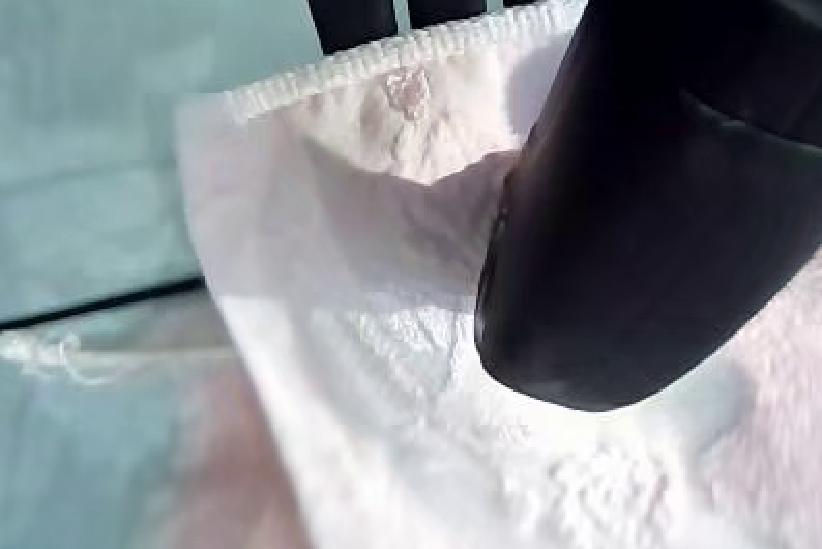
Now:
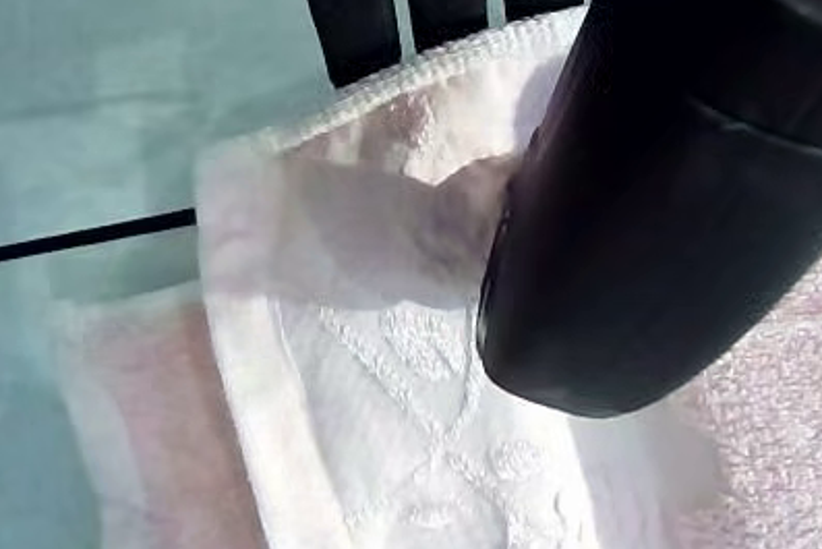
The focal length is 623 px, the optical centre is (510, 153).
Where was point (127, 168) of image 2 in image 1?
[147, 231]
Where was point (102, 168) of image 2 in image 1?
[125, 232]
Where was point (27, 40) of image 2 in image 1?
[44, 109]
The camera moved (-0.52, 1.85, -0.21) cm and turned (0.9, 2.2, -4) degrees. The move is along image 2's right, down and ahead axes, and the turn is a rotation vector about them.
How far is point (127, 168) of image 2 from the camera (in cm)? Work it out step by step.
Match in image 1: (147, 231)
Lens distortion: small
With the camera's turn undone = (147, 231) rotated by (-0.9, -2.2, 4) degrees = (108, 216)
Shift in y = 216 − 168 = 48 px
Pixels from centre = 216 − 153 = 63 px
Depth = (focal length × move down − pixels from centre × move ahead) / shift = (623 × 1.85 − 63 × (-0.21)) / 48 = (1152.55 − (-13.23)) / 48 = 1165.78 / 48 = 24.3 cm
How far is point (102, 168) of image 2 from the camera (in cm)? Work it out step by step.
Match in image 1: (125, 232)
Lens distortion: small
With the camera's turn undone = (125, 232) rotated by (-0.9, -2.2, 4) degrees = (85, 215)
Shift in y = 215 − 168 = 47 px
Pixels from centre = 215 − 153 = 62 px
Depth = (focal length × move down − pixels from centre × move ahead) / shift = (623 × 1.85 − 62 × (-0.21)) / 47 = (1152.55 − (-13.02)) / 47 = 1165.57 / 47 = 24.8 cm
